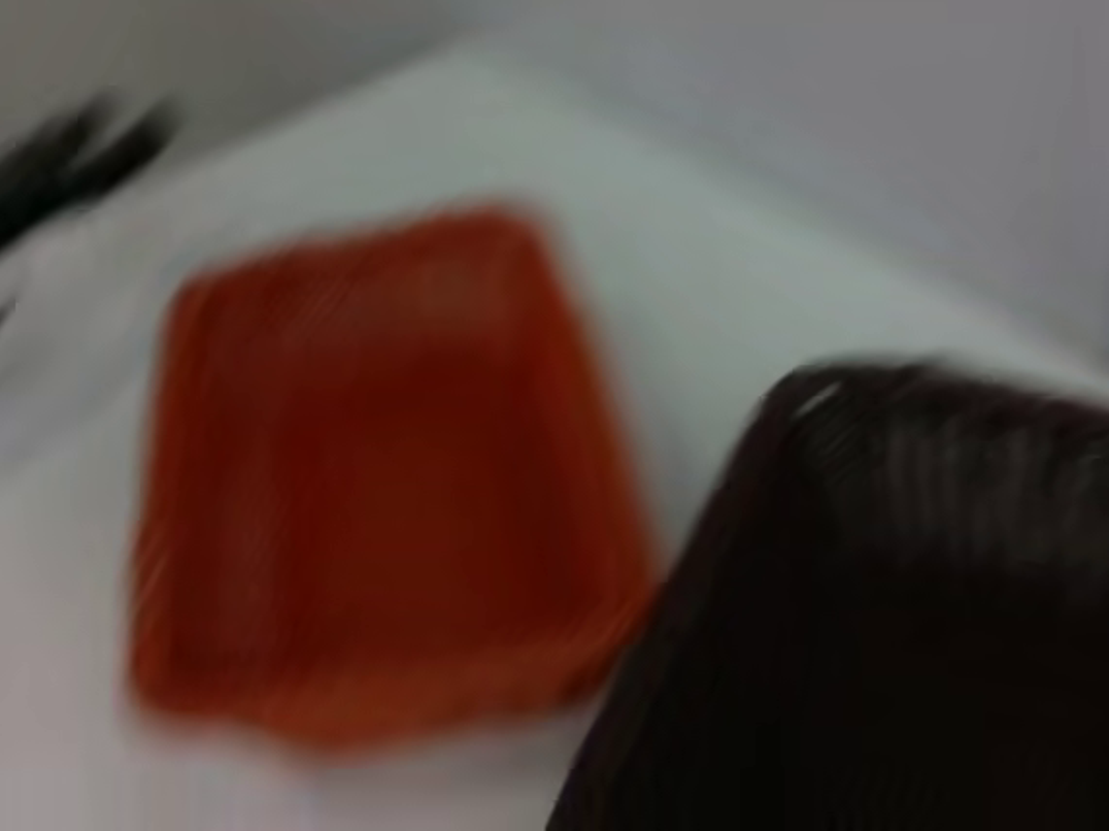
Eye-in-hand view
Query: will need to grip the orange basket at [371, 470], how wide is it
1) 212 millimeters
2) 406 millimeters
Result: 1) 212 millimeters
Query: Which is closer: the brown basket at [925, 620], the orange basket at [371, 470]?
1) the orange basket
2) the brown basket
Result: 2) the brown basket
